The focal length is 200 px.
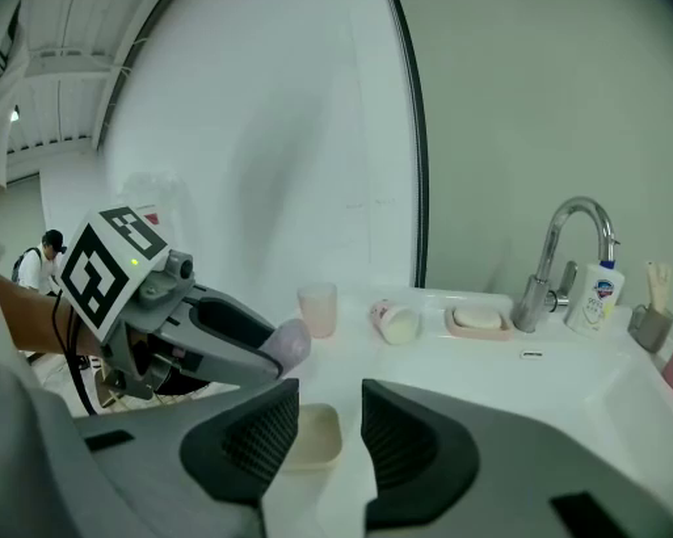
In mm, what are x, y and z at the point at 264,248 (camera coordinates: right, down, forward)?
(-233, -67, 619)

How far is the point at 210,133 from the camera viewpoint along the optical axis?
0.576 m

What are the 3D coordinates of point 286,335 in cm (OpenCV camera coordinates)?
(-4.2, 5.6, 16.0)

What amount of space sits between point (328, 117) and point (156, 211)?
923 mm

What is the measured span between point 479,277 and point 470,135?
0.377 m

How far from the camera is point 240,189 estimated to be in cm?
59.0

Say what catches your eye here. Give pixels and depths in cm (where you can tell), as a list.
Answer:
- faucet [535, 297]
- bottle [597, 294]
- dish [312, 437]: 17.9 cm
- white soap [480, 320]: 32.2 cm

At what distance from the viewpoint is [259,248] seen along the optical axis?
63.1 centimetres

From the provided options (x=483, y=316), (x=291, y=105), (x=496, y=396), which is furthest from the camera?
(x=291, y=105)

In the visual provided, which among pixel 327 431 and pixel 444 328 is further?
pixel 444 328

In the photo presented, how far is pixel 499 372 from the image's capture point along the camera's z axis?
25.6cm

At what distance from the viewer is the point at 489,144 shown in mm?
390

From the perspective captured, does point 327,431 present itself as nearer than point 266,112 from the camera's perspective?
Yes

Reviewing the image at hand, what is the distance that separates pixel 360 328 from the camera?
408mm

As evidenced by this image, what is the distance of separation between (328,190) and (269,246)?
0.265 metres

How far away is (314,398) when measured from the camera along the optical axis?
0.257 metres

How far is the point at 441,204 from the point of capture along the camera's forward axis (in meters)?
0.489

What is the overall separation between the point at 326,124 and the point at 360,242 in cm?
29.5
